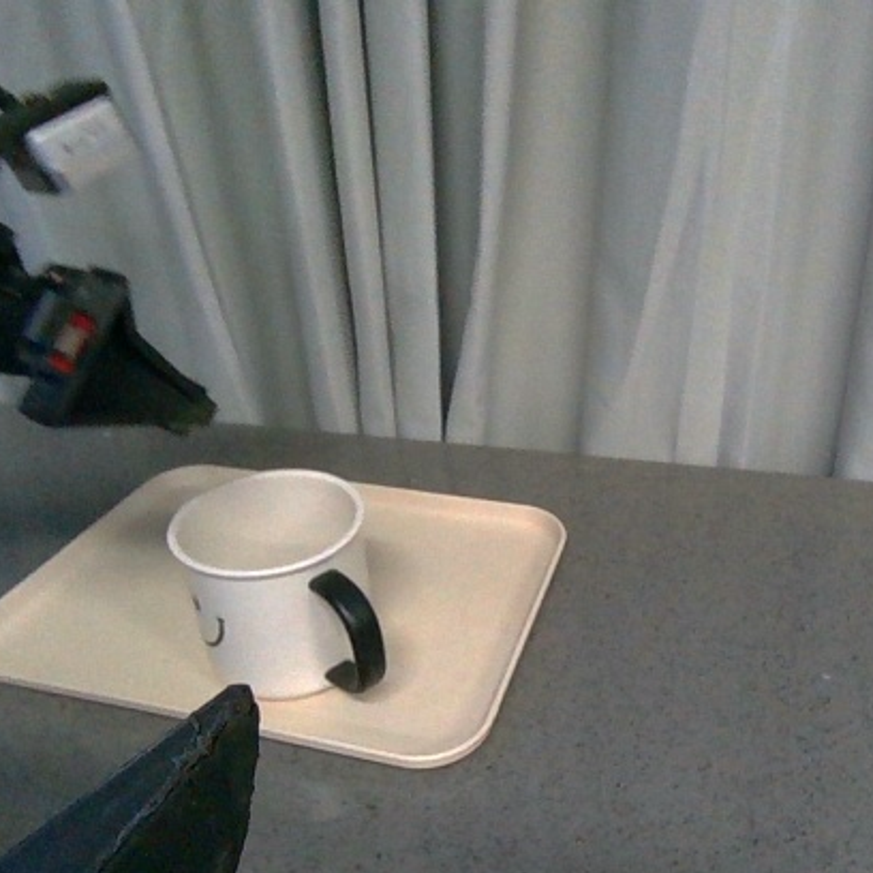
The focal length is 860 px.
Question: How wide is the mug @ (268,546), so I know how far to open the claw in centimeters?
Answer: 8.4

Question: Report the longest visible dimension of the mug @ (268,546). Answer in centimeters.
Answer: 12.3

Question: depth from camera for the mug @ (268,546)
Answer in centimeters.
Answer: 48.0

